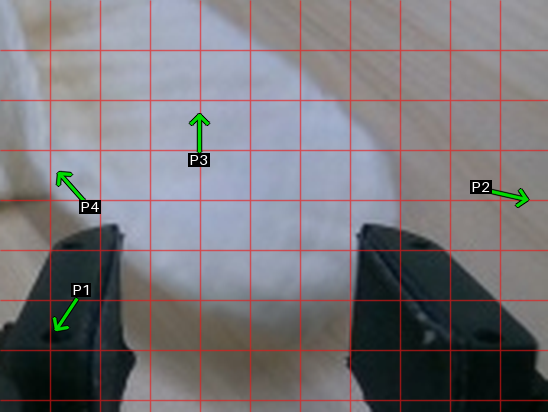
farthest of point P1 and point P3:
point P3
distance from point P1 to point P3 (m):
0.108
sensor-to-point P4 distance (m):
0.167
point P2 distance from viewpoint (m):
0.166
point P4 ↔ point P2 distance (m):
0.108
